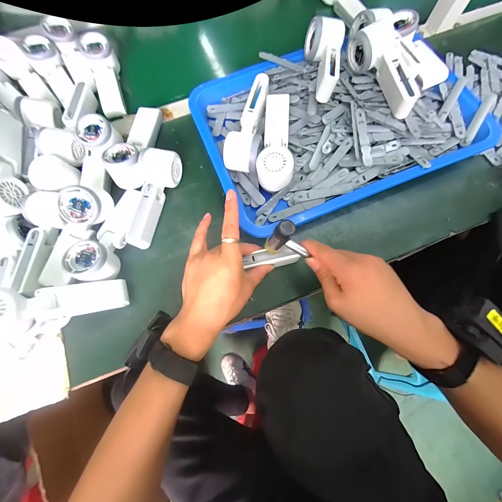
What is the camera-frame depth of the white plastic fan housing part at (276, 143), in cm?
37.5
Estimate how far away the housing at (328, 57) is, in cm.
38.9
